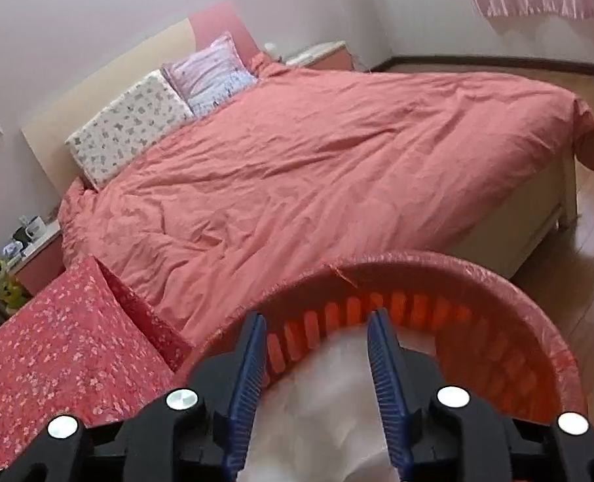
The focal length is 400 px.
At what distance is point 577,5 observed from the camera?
4.444ft

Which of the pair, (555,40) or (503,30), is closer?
(555,40)

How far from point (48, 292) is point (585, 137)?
1.220m

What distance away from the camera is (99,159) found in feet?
6.136

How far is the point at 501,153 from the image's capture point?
739 mm

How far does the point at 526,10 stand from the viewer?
5.476ft

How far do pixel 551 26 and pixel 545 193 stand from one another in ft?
4.810

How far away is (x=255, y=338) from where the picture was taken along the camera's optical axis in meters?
0.107

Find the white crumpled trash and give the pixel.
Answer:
(320, 451)

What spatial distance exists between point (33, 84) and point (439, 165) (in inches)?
85.47

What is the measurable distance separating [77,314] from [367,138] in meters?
0.835

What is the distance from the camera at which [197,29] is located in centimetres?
208.6

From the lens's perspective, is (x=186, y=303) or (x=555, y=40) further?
(x=555, y=40)

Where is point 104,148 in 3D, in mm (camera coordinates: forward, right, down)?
(1881, -999, -464)

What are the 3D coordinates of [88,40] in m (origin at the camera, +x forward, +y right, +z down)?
(1.863, -1.203, -1.111)

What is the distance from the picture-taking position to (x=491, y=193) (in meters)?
0.714

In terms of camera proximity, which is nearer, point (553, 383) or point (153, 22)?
point (553, 383)

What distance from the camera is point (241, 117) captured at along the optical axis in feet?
5.599
